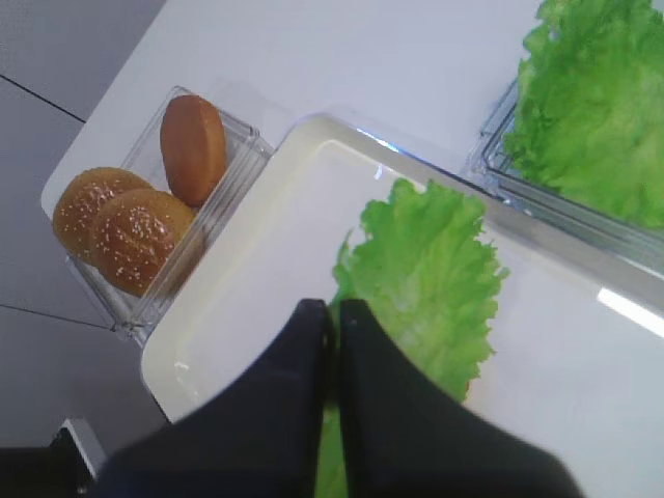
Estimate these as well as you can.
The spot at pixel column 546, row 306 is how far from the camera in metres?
0.284
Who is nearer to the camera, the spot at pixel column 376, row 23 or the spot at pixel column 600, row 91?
spot at pixel column 600, row 91
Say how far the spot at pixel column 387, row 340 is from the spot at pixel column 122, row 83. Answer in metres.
0.634
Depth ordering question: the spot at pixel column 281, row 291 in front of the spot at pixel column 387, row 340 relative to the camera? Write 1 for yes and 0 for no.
0
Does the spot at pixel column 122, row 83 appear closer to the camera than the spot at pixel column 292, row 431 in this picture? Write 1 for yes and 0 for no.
0
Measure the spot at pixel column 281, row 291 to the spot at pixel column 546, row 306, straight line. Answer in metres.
0.190
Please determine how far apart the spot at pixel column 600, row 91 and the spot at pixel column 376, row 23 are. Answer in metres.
0.229
